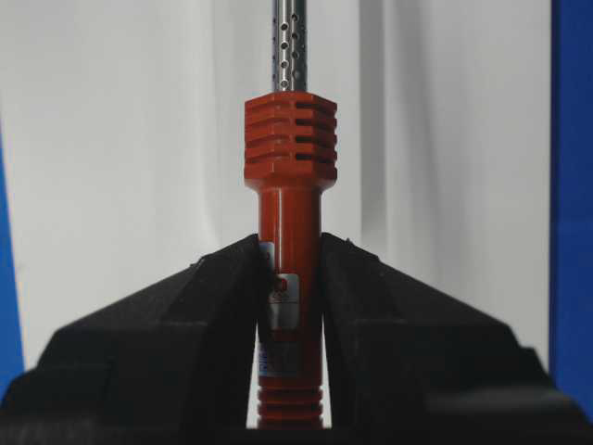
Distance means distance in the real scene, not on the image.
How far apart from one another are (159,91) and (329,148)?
11.0 centimetres

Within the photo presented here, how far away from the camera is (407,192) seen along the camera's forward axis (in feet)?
0.816

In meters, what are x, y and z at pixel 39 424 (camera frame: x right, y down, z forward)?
(-0.028, 0.021, 0.065)

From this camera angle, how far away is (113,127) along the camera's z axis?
239 mm

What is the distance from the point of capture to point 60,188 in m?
0.241

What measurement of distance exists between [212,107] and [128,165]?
0.135 feet

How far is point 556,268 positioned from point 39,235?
0.715ft

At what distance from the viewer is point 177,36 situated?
23.7 cm

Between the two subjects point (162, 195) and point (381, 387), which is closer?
point (381, 387)

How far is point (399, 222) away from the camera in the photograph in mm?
250

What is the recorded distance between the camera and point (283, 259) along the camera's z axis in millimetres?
150

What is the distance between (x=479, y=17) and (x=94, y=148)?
0.535 feet

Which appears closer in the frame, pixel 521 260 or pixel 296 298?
pixel 296 298

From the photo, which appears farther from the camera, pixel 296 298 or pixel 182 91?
pixel 182 91

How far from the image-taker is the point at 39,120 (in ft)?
0.780

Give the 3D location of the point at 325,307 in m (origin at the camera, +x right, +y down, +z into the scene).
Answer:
(0.008, 0.019, 0.147)

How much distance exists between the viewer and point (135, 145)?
9.47 inches

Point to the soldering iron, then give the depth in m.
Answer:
[289, 139], 0.149 m
